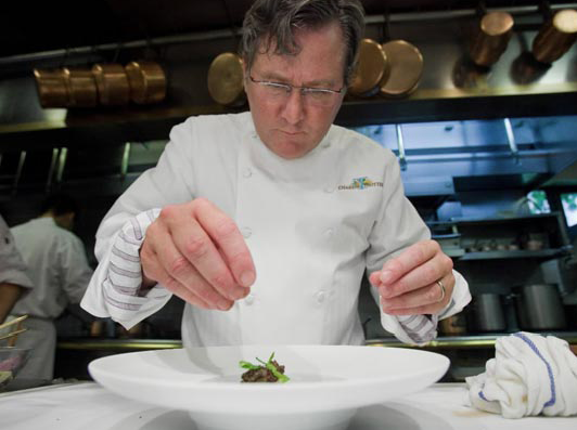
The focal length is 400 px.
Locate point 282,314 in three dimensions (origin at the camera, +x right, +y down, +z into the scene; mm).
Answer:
(-16, 260, 1035)

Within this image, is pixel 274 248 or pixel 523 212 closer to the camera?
pixel 274 248

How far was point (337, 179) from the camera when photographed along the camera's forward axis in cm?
120

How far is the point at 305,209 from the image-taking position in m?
1.14

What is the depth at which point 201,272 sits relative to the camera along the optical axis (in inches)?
20.9

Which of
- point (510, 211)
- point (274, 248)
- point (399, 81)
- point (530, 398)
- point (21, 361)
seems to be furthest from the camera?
point (510, 211)

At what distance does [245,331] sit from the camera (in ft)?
3.38

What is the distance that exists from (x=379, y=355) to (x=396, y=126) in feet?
8.04

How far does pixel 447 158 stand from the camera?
3120 millimetres

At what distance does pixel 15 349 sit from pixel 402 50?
2369 millimetres

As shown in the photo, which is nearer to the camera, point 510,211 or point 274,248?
point 274,248

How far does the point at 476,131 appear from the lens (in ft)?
9.60

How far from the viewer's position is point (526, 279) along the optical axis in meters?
3.22

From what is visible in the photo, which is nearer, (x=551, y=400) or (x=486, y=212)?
(x=551, y=400)

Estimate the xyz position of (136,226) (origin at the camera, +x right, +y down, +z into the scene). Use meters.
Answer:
(-0.26, 0.02, 0.68)

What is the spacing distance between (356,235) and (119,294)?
0.66 meters

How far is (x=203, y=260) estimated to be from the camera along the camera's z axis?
0.51 meters

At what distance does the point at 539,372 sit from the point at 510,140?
2781 mm

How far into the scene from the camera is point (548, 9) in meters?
2.34

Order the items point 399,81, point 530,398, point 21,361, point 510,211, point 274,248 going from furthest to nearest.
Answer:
point 510,211, point 399,81, point 274,248, point 21,361, point 530,398

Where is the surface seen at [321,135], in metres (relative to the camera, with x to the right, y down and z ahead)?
(0.09, -0.22, 1.09)

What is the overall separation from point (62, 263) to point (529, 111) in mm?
3267

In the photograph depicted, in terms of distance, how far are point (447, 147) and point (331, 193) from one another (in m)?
2.24
